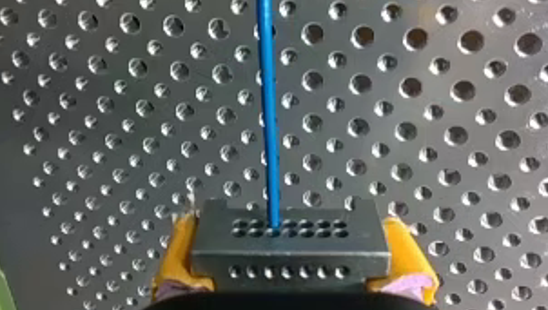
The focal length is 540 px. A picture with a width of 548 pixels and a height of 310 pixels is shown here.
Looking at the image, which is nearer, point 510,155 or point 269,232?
point 269,232

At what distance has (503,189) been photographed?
23.5cm

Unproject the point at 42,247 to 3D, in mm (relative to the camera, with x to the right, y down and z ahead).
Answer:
(-137, 55, 327)

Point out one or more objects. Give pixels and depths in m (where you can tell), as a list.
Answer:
- dark grey connector (291, 238): 0.115 m
- blue cable (264, 60)

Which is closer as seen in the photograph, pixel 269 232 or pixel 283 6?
pixel 269 232

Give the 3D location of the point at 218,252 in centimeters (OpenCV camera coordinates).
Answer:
(-1.1, 2.0, 11.2)

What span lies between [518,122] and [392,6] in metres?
0.069

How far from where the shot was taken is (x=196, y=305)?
8.3cm

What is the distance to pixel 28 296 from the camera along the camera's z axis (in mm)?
356

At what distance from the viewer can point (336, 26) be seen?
0.709 ft

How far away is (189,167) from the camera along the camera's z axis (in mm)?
269

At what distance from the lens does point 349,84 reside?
0.227 meters

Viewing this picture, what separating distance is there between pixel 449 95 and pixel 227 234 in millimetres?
136

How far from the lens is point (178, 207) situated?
0.285 meters

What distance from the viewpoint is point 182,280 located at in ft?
0.371

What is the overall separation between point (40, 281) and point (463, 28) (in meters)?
0.287

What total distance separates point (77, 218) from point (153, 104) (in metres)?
0.096
